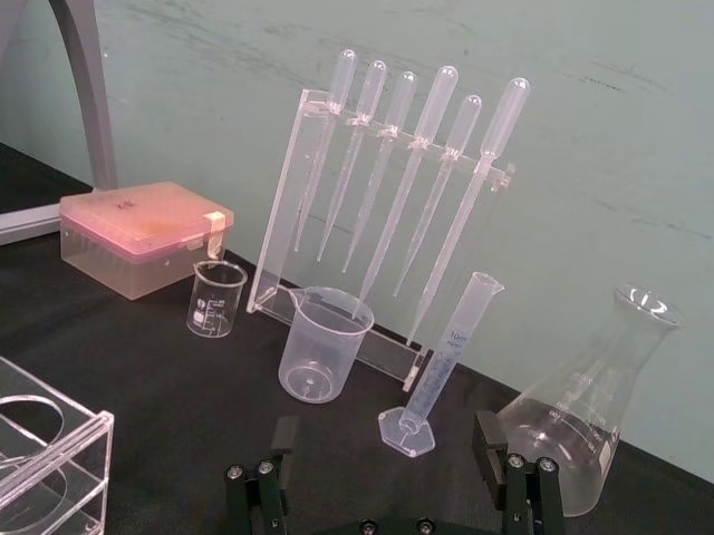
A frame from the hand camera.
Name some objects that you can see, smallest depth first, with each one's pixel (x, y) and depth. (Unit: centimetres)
glass erlenmeyer flask: [572, 417]; 26.4 cm
plastic transfer pipette: [445, 81]; 28.3 cm
plastic transfer pipette: [502, 124]; 29.2 cm
plastic transfer pipette: [466, 117]; 29.5 cm
plastic transfer pipette: [376, 74]; 30.1 cm
clear plastic beaker: [329, 327]; 30.7 cm
plastic transfer pipette: [401, 103]; 30.9 cm
plastic transfer pipette: [408, 430]; 30.9 cm
plastic transfer pipette: [343, 75]; 31.0 cm
clear plastic beaker: [218, 285]; 31.5 cm
pink plastic box: [138, 241]; 32.3 cm
grey metal frame: [76, 19]; 32.9 cm
clear acrylic rack: [321, 133]; 33.7 cm
clear acrylic pipette stand: [279, 268]; 39.5 cm

